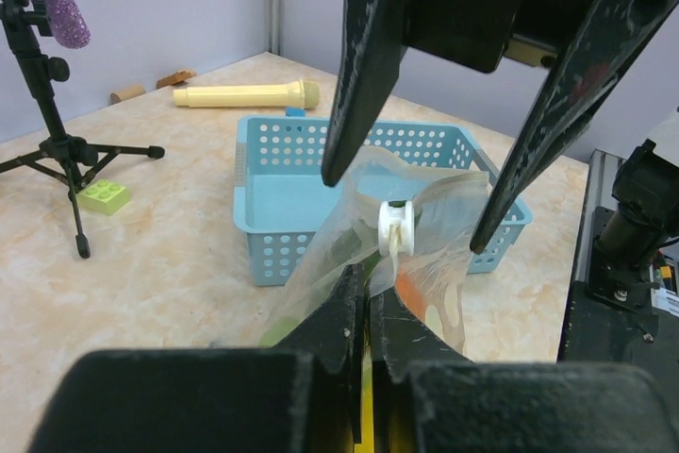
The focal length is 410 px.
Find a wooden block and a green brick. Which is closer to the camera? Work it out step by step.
Wooden block: pixel (180, 75), depth: about 73.4 cm
Green brick: pixel (102, 197), depth: about 44.2 cm
Comparison: 44.2 < 73.4
Closer to the camera: green brick
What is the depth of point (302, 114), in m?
0.634
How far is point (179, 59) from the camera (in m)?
0.750
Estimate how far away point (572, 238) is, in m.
0.546
